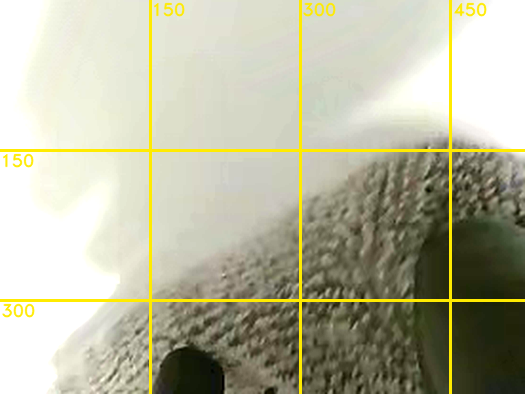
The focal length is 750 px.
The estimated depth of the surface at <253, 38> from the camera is 0.207m.
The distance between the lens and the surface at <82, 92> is 0.237m.
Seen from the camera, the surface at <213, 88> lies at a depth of 0.222m.
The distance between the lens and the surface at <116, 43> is 0.221m.
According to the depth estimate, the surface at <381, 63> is 0.201m from the camera.
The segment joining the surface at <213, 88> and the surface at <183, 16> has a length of 0.023m.
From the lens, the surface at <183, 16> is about 0.209m away.
